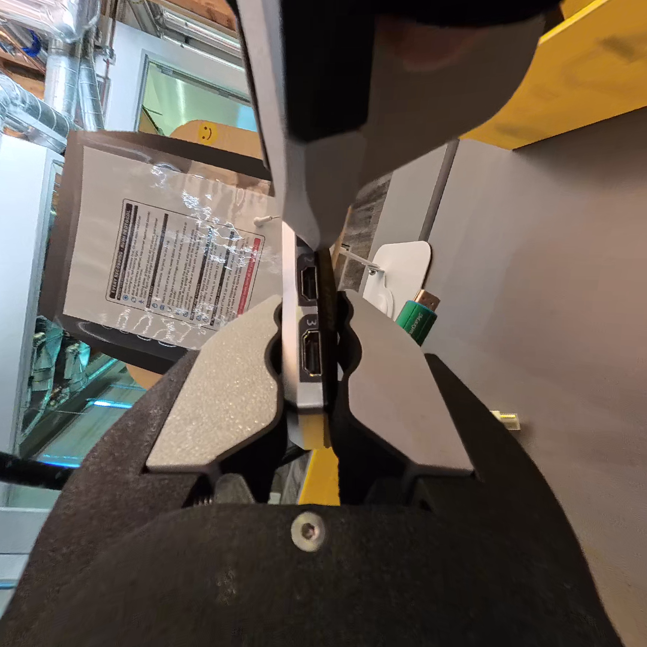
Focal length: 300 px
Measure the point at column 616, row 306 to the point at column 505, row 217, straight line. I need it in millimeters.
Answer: 130
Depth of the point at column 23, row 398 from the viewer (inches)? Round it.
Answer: 94
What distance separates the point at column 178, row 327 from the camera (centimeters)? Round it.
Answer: 37
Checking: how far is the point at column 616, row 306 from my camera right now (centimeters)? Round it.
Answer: 19
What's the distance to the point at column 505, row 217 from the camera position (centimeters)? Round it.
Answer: 29
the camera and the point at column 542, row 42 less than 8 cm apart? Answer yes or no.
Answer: no
